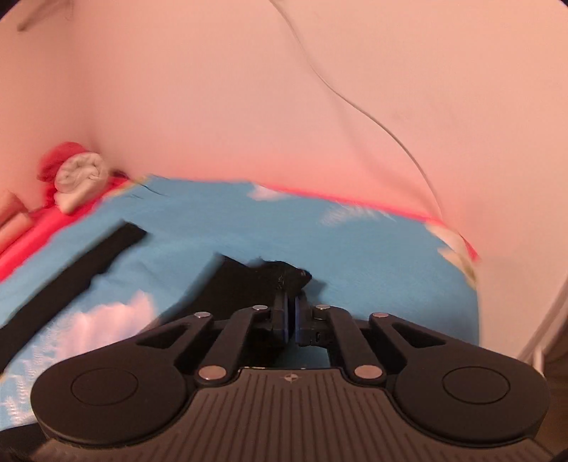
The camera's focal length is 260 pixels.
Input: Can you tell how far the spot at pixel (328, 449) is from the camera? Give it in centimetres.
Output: 3.4 centimetres
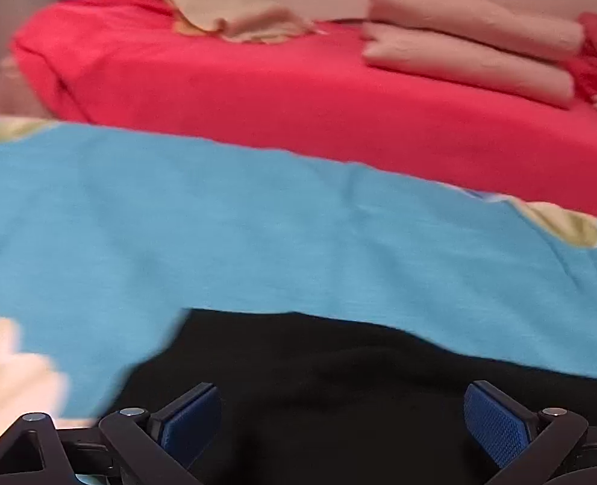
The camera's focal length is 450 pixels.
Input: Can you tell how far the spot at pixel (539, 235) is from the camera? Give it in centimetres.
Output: 33.9 centimetres
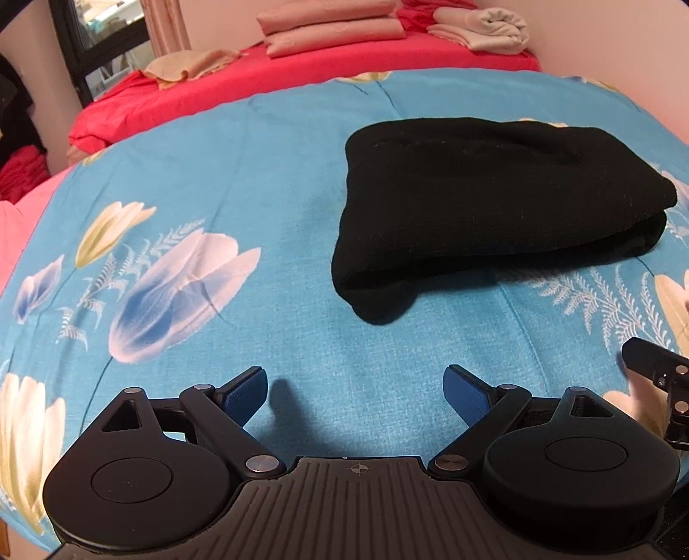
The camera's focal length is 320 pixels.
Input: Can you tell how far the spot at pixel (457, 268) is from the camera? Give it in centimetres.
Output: 19.0 centimetres
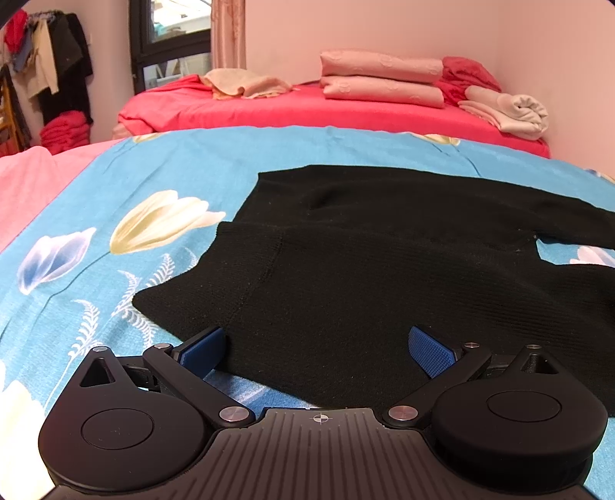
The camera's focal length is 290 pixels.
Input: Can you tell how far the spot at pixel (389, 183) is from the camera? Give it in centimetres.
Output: 28.9 centimetres
